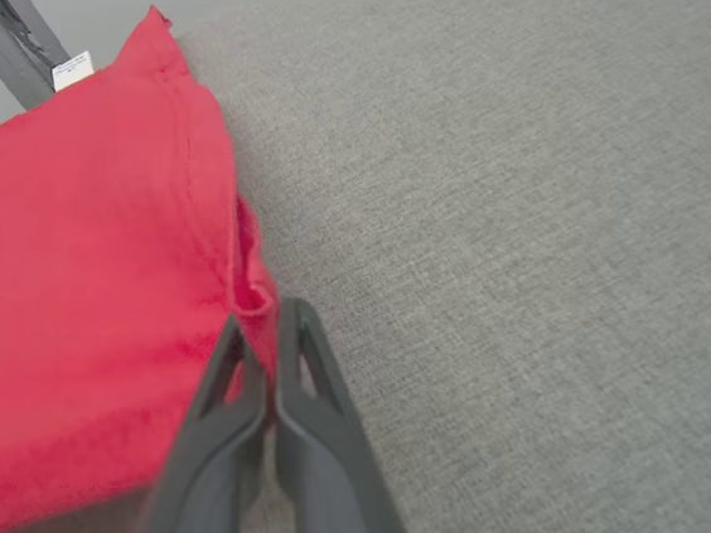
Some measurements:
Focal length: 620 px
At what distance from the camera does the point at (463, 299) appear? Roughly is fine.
16 centimeters.

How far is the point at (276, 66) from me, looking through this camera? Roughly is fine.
27 centimeters.

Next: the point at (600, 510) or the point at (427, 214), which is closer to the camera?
The point at (600, 510).

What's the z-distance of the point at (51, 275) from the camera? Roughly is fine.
19 centimeters.

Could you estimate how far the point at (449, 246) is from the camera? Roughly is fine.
18 centimeters.

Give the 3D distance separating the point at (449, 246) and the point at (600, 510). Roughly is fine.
8 centimeters.

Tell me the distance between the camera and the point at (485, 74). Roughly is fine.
22 centimeters.

